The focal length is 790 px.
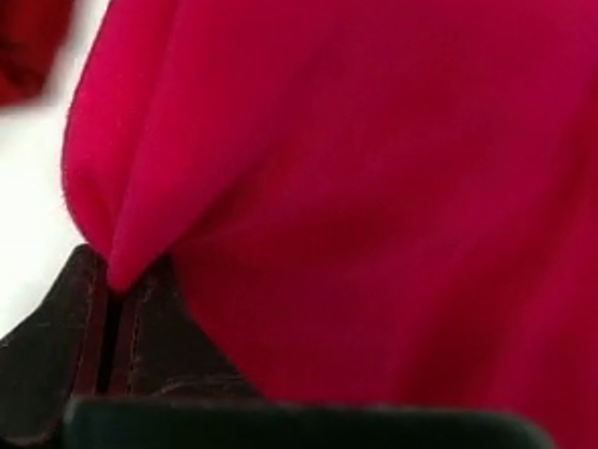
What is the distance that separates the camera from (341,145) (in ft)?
0.482

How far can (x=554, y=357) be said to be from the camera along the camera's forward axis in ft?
0.637

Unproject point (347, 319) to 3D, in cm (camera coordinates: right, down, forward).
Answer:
(0.9, 1.9, 16.8)

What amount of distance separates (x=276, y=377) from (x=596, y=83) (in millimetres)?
96

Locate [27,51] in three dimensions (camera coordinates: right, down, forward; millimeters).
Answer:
(-85, -54, 235)

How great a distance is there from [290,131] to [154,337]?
0.178ft

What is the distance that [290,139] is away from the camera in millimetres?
140

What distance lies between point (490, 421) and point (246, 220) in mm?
107

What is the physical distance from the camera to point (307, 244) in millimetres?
154

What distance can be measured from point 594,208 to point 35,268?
0.593 ft

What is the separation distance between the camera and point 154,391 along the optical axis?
81 millimetres

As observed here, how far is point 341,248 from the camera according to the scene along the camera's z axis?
15.9 cm

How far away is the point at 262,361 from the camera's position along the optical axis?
15.9cm

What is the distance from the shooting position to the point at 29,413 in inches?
2.82

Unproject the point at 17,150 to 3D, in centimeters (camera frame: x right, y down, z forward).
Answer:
(-9.9, -2.6, 26.6)

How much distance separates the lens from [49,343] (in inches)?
3.66
